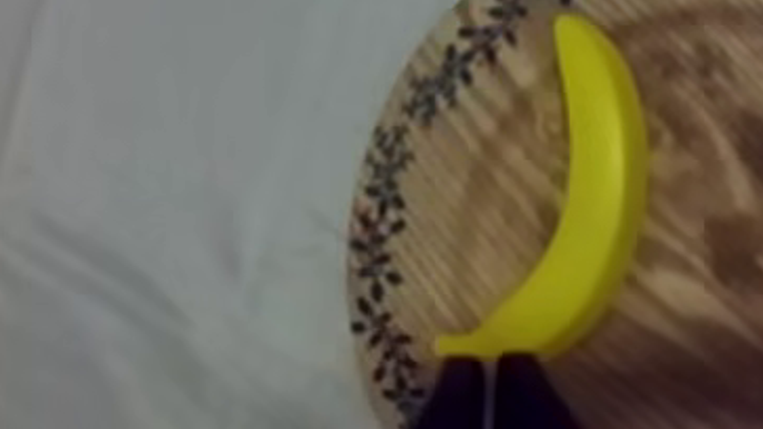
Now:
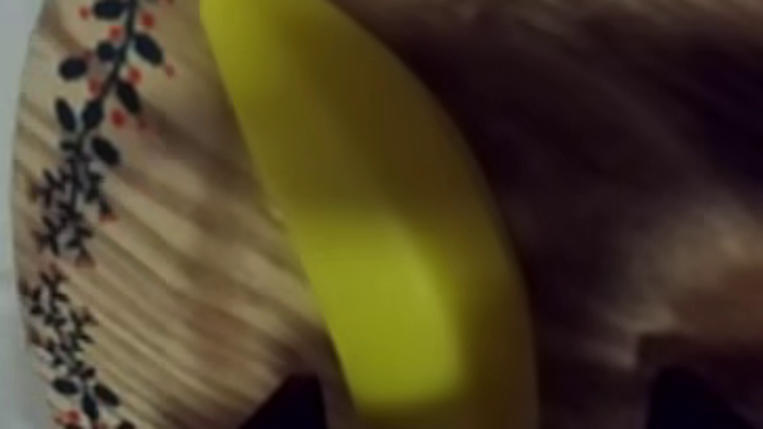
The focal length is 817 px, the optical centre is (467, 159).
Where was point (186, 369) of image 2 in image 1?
[456, 197]
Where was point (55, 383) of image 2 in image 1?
[366, 188]
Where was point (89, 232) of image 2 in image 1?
[436, 112]
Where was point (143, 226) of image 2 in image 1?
[469, 117]
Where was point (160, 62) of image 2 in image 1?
[514, 45]
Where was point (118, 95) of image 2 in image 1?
[485, 53]
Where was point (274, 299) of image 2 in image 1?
[517, 173]
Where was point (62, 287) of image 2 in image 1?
[404, 135]
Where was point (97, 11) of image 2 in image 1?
[490, 12]
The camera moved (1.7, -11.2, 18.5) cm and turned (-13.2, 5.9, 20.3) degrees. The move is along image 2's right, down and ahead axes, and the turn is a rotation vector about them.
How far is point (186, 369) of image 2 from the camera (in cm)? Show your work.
Match in image 1: (456, 197)
Lens distortion: too large to triangulate
Depth ≈ 18.9 cm
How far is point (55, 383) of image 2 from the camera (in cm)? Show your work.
Match in image 1: (366, 188)
Lens distortion: too large to triangulate
Depth ≈ 19.6 cm
